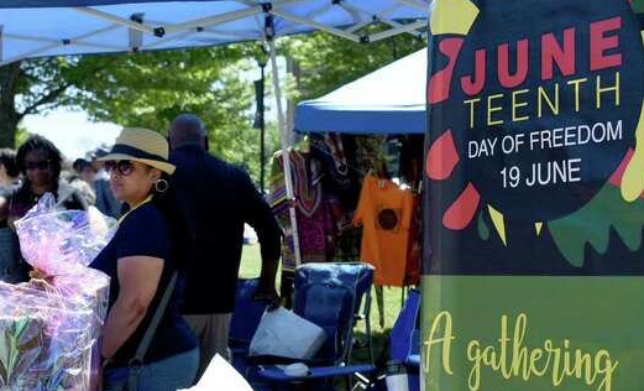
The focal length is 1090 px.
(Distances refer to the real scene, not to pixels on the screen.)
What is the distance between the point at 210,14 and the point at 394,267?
3075mm

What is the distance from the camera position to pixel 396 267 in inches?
393

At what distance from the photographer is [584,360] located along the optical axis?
222 centimetres

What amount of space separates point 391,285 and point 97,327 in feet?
22.6

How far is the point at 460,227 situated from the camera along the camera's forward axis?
8.28 feet

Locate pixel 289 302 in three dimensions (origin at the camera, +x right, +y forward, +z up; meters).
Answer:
(-0.29, 9.76, -0.96)

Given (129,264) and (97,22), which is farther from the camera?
(97,22)

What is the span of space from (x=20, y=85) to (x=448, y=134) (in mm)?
15844

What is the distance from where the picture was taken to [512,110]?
242cm

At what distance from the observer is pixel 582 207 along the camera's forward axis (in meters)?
2.26

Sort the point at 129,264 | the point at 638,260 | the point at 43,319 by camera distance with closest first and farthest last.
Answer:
the point at 638,260, the point at 43,319, the point at 129,264

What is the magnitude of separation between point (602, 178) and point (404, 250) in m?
7.75

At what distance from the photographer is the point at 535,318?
7.60ft

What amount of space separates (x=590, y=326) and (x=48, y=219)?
2.29 m

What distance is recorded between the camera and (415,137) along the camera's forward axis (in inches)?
408

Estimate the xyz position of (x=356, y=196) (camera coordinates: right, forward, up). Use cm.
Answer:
(34, 1077, -1)

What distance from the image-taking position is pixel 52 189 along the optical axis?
281 inches

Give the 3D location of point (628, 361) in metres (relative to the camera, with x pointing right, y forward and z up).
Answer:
(0.60, 2.13, -0.33)

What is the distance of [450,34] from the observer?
257 centimetres

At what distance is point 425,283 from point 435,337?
0.14m

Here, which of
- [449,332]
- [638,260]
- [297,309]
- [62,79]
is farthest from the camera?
[62,79]

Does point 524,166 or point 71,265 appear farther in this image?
point 71,265
